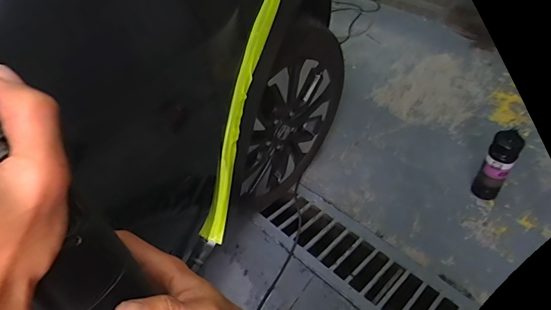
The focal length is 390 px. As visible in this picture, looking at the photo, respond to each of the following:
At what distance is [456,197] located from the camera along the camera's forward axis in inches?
50.62

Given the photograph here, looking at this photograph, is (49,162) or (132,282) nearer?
(49,162)

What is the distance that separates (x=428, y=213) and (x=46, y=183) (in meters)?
1.241

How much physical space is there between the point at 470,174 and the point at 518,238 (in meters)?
0.276

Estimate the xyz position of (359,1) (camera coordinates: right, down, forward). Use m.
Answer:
(0.530, -0.969, 2.453)

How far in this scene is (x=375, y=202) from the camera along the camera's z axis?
127.5 cm

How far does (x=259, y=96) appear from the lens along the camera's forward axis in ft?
3.030

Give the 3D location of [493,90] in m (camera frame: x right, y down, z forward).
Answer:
(0.972, -0.290, 1.730)

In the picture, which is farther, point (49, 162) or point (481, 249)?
point (481, 249)

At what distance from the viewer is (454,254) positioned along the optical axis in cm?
114.7

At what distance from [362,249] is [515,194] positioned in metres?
0.561

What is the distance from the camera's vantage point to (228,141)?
723 mm

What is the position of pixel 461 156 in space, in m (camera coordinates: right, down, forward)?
(0.706, 0.007, 1.473)

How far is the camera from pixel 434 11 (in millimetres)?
2307

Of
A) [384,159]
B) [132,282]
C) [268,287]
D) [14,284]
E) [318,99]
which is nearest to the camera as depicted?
[14,284]

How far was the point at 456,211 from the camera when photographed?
1.255 metres

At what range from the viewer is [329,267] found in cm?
112.7

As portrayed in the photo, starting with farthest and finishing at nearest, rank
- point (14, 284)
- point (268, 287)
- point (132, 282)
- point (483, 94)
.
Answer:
1. point (483, 94)
2. point (268, 287)
3. point (132, 282)
4. point (14, 284)

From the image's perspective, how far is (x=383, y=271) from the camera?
1.114 meters

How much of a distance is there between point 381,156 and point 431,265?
450mm

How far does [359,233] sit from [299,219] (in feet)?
0.630

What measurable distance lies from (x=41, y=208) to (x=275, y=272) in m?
1.024

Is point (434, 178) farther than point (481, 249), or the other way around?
point (434, 178)
